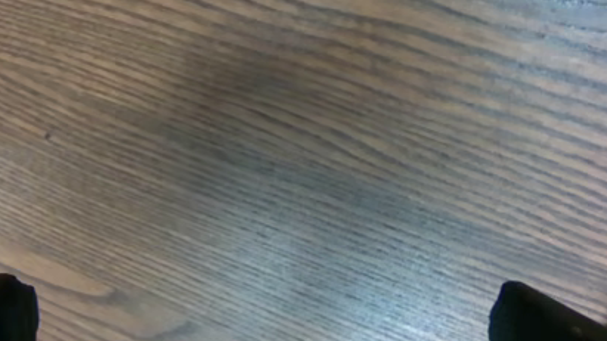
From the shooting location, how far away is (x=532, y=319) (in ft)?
0.290

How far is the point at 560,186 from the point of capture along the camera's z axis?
0.170 metres

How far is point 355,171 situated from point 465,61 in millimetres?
55

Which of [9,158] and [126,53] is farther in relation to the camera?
[9,158]

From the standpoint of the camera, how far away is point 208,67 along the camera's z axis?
18.0 centimetres

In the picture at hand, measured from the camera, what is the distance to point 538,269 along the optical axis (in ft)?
0.595

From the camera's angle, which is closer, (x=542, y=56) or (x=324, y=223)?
(x=542, y=56)

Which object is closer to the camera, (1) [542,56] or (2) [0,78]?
(1) [542,56]

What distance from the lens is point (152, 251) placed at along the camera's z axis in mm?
215

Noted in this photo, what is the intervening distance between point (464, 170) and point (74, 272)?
0.184 metres

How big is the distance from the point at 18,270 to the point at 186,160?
0.396 ft

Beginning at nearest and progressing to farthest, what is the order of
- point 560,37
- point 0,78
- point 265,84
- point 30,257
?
point 560,37
point 265,84
point 0,78
point 30,257

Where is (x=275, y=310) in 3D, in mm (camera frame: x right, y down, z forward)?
(-13, 60, 211)

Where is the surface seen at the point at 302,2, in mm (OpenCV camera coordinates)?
(-1, -59, 165)

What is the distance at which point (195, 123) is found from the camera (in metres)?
0.189

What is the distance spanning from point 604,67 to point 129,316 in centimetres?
22.0

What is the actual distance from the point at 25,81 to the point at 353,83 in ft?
0.469

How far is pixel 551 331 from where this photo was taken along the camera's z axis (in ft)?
0.273

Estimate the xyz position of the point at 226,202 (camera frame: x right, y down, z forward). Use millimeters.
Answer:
(-32, 13, 198)

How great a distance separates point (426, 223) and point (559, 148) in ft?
0.167

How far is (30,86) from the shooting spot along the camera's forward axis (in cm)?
19.9

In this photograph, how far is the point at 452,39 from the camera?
16.0cm

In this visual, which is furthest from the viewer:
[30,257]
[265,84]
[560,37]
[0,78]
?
[30,257]
